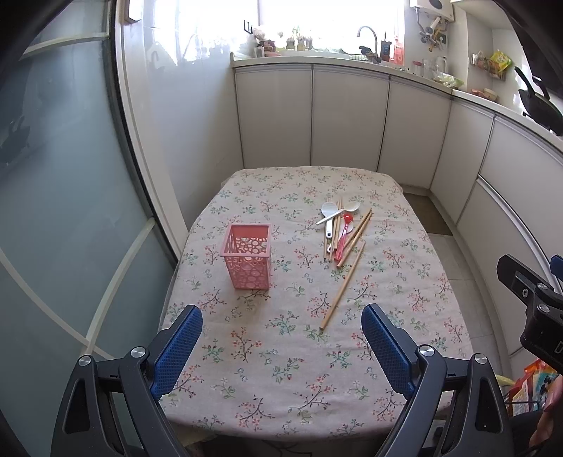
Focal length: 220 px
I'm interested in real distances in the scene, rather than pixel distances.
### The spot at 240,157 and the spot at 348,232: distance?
Approximately 91.8 cm.

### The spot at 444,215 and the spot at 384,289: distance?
Approximately 103.7 cm.

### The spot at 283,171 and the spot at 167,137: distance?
Approximately 41.1 cm.

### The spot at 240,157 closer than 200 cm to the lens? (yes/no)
Yes.

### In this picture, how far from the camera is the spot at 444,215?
Approximately 102.9 cm.

